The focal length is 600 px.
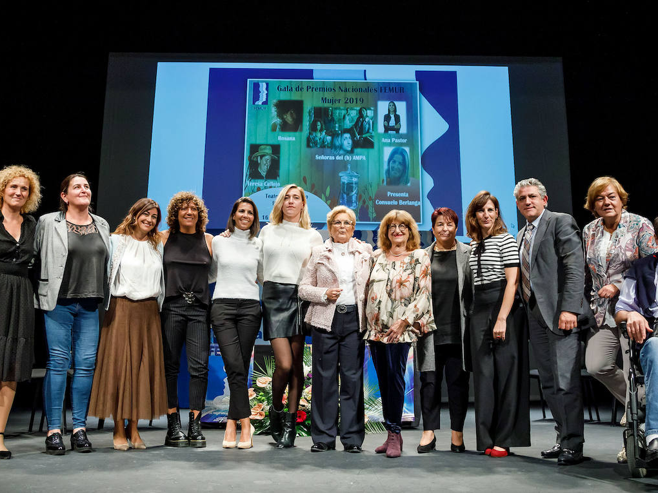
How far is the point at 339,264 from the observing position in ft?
10.9

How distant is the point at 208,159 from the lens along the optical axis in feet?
17.8

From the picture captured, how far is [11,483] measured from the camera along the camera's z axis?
2.40 m

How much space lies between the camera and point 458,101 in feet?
18.3

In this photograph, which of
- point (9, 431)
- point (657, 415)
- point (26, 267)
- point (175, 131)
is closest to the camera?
point (657, 415)

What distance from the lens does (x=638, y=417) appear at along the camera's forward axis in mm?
2556

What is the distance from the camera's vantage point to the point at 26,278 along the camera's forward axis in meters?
3.11

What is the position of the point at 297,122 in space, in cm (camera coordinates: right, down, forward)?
(-29, -113, 546)

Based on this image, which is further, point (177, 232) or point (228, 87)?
point (228, 87)

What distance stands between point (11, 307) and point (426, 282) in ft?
7.03

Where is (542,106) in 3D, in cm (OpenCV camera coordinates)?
(200, -131, 560)

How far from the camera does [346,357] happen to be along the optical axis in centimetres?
329

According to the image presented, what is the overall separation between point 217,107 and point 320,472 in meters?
3.80

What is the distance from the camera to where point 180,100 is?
219 inches

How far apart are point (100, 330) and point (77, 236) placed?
630mm

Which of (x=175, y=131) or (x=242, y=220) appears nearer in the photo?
(x=242, y=220)

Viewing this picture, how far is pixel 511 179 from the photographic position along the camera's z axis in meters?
5.45

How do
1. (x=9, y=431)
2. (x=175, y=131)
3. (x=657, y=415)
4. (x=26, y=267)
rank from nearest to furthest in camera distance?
(x=657, y=415), (x=26, y=267), (x=9, y=431), (x=175, y=131)

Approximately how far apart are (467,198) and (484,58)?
137 centimetres

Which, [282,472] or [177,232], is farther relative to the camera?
[177,232]

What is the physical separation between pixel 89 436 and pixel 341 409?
179cm

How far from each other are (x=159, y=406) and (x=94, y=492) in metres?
1.08

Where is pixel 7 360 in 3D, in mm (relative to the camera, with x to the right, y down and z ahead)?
(-1606, 570, 2996)
